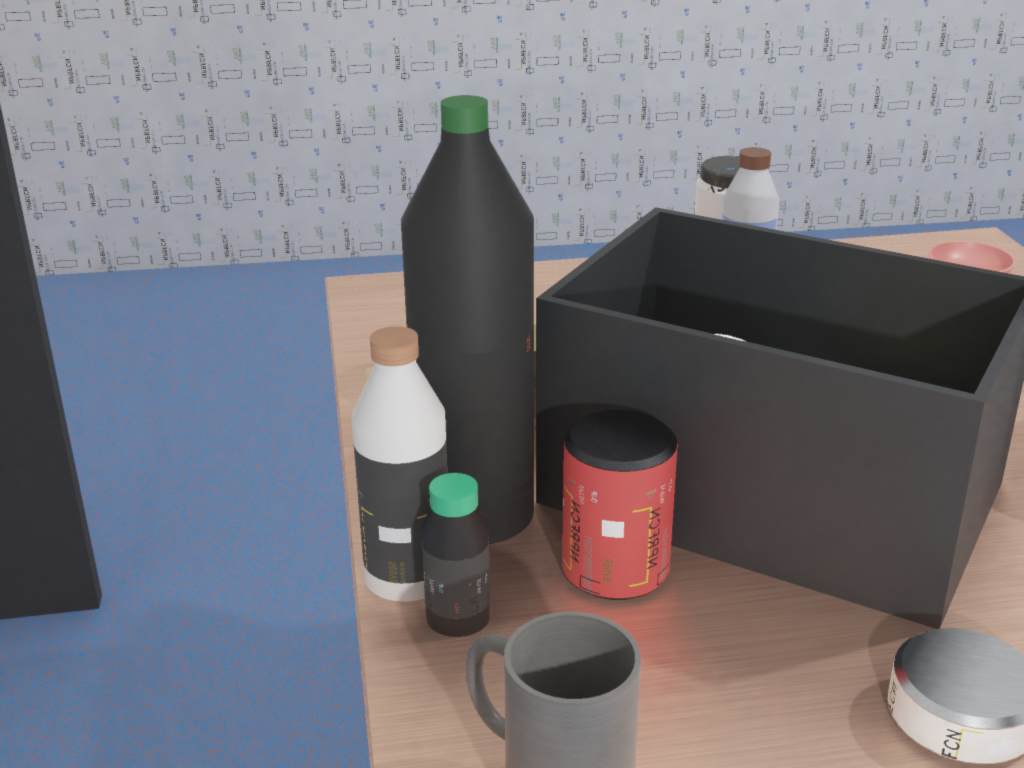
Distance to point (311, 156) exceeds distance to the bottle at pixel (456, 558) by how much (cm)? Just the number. 241.2
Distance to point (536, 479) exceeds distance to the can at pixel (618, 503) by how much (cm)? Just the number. 13.5
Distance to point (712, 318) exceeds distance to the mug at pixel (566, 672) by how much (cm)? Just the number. 33.5
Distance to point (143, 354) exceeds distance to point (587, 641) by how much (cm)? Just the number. 217.6
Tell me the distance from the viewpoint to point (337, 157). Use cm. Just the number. 320.9
